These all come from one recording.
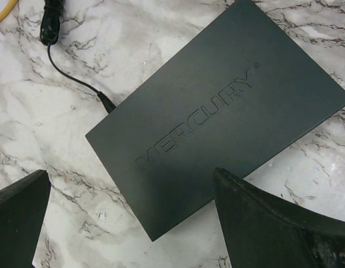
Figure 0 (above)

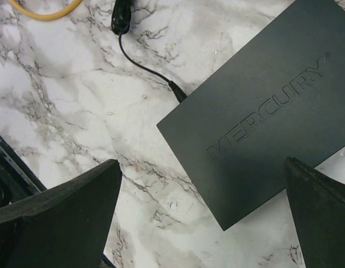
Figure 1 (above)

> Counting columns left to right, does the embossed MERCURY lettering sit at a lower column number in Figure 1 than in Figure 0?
No
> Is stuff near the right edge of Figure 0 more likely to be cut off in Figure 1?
Yes
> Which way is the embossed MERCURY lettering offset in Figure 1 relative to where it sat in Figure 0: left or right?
Right
